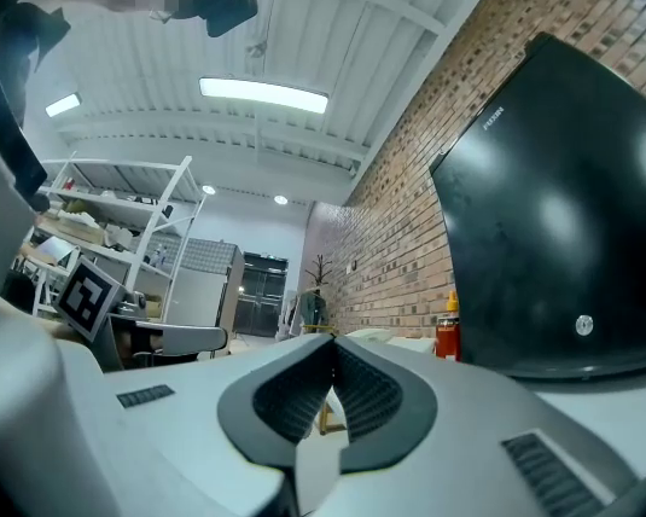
1. How far away does the spot at pixel (356, 257) sit from the point where this was shot? [m] Return JSON.
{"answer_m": 1.83}
2. How far away does the spot at pixel (215, 128) sit from the point where this was shot? [m] Return JSON.
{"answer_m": 1.79}
3. How far away does the spot at pixel (262, 179) sit from the point where this was shot? [m] Return JSON.
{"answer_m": 2.35}
4. How far away does the spot at pixel (232, 265) sit from the point where this was shot? [m] Return JSON.
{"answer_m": 2.76}
5. How far away does the spot at pixel (479, 186) sit from the point where this was shot? [m] Return JSON.
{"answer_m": 0.24}
6. How far away does the spot at pixel (473, 239) sit from the point where this was shot? [m] Return JSON.
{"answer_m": 0.26}
7. The spot at pixel (440, 228) is how far from the camera? [m] Return JSON.
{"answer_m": 0.79}
